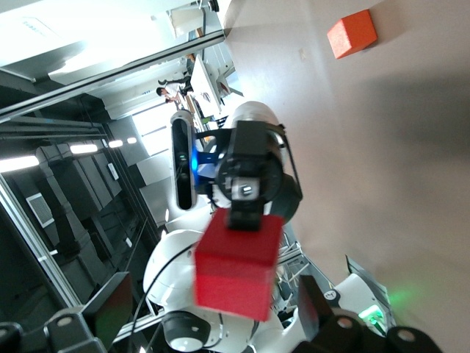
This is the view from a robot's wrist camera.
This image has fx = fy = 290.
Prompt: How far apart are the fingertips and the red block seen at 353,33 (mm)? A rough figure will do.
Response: 446 millimetres

